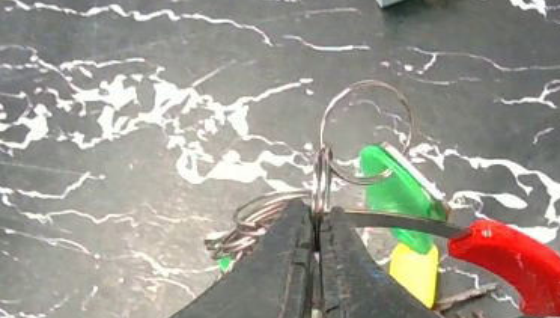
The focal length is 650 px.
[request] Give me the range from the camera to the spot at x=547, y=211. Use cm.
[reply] 31.2 cm
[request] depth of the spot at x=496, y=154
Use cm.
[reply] 33.1 cm
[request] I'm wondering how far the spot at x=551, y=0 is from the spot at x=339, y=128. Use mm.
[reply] 146 mm
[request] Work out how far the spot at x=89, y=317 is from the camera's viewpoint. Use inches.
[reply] 13.5 in
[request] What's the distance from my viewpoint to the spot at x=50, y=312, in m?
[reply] 0.348 m
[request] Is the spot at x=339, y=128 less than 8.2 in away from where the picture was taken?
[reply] No
